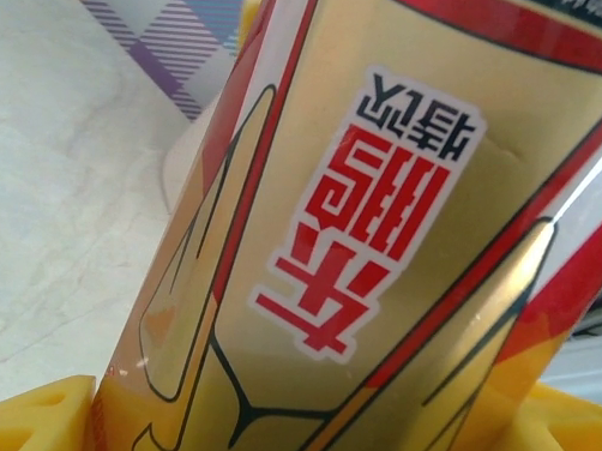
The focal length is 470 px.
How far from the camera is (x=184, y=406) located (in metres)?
0.066

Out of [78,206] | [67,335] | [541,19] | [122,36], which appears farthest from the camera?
[122,36]

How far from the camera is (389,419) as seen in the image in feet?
0.203

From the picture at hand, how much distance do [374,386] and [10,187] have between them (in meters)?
0.399

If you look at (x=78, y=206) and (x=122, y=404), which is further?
(x=78, y=206)

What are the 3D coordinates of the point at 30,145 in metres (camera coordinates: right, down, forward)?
(-0.242, -0.071, 0.405)

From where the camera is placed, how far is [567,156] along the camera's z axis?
0.055 meters

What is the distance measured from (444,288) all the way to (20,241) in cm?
37.8

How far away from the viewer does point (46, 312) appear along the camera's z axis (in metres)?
0.342

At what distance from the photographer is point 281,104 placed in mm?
61

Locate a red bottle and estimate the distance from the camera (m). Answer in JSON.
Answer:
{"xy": [378, 235], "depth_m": 0.059}

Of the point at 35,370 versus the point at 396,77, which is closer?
the point at 396,77

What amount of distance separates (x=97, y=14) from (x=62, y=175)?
34.8 cm

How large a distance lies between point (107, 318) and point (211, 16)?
17.00 inches

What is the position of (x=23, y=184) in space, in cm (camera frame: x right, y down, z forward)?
(-23.4, -3.5, 38.1)

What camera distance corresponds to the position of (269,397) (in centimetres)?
6.3

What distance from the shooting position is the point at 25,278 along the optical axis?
34.3 centimetres

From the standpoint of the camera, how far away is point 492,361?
0.062 m
